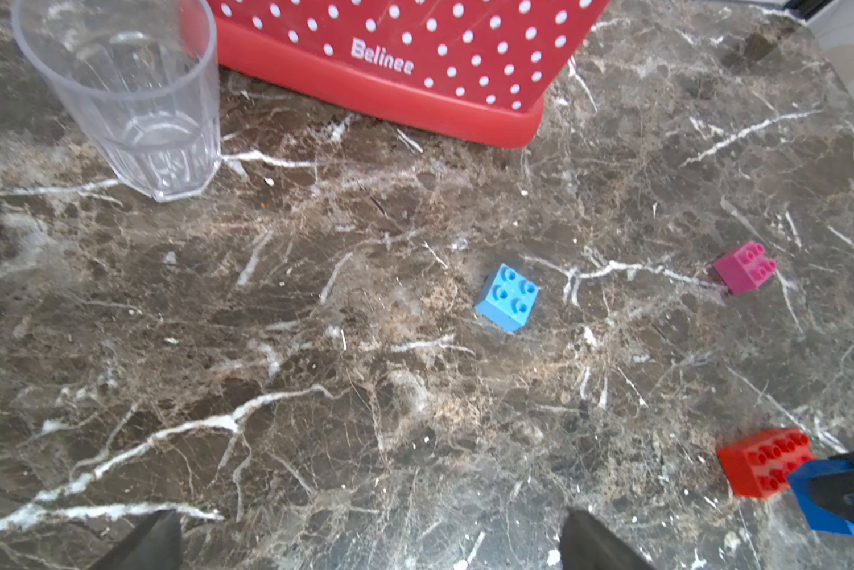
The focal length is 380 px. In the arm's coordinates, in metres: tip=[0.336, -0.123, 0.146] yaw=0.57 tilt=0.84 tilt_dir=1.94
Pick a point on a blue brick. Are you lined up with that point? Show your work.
Blue brick: pixel (506, 302)
Where the gripper would land if it went straight down: (319, 493)
Gap right in the picture ≈ 0.121 m
Gap up in the picture ≈ 0.113 m
Picture right, in the arm's axes = (cos(yaw), sin(yaw)) = (cos(0.57), sin(0.57)) = (0.842, 0.540)
Picture up, in the arm's axes = (-sin(yaw), cos(yaw)) = (-0.540, 0.842)
Move = gap right × picture right + gap up × picture up = 0.121 × (0.842, 0.540) + 0.113 × (-0.540, 0.842) = (0.041, 0.160) m
Target = tip + move = (0.336, -0.123) + (0.041, 0.160) = (0.377, 0.037) m
Length of the move = √(0.041² + 0.160²) = 0.165 m
Lined up (within 0.02 m)? 0.165 ≥ 0.02, so no
